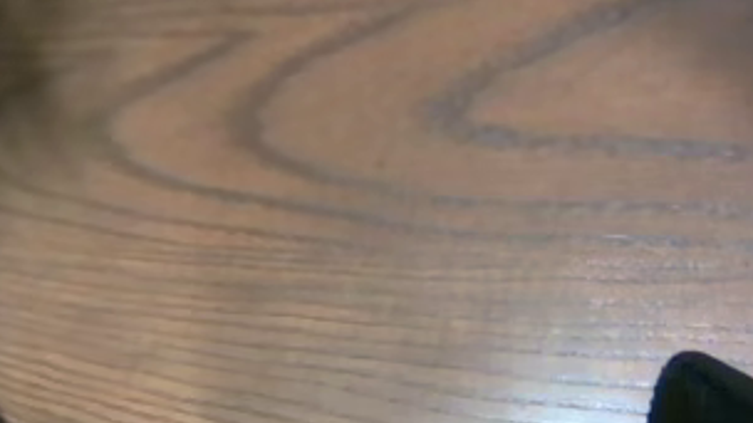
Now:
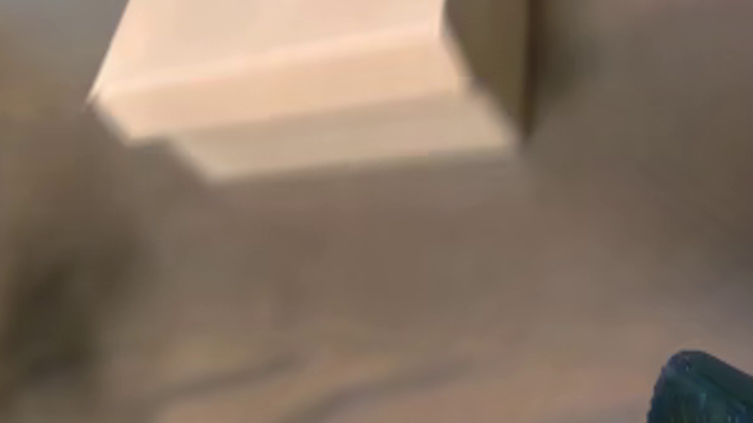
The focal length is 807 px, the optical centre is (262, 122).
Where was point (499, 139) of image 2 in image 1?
out of view
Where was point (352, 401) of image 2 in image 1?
[303, 66]
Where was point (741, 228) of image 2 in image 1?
out of view
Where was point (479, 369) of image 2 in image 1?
[429, 6]
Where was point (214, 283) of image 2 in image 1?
out of view
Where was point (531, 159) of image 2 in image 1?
out of view
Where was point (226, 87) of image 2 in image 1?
out of view
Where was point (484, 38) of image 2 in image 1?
out of view
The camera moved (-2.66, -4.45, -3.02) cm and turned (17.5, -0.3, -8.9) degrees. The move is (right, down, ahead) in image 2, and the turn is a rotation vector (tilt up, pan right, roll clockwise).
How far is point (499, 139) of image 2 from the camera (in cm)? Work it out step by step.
In image 1: out of view, so can't triangulate
Depth by eye ≈ 38.5 cm
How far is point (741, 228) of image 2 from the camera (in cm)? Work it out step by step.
In image 1: out of view, so can't triangulate
Depth by eye ≈ 31.8 cm
